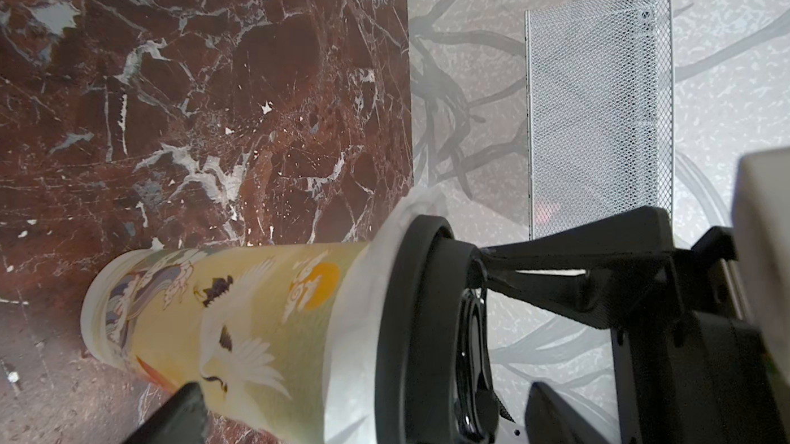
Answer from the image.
remaining fingertip advance to the leak-proof paper at [355, 376] (inches):
0.4
remaining stroke from the fingertips to the black lid at [411, 317] (inches):
0.9
sideways and up-down end effector shift to the black lid at [411, 317] (inches; count right and down as positive):
(+0.5, -0.1)
the milk tea cup at [236, 317] lateral offset relative to the gripper (inches; count right as positive):
-1.9
the leak-proof paper at [355, 376] offset left or right of the gripper (inches; positive means right):
-0.1
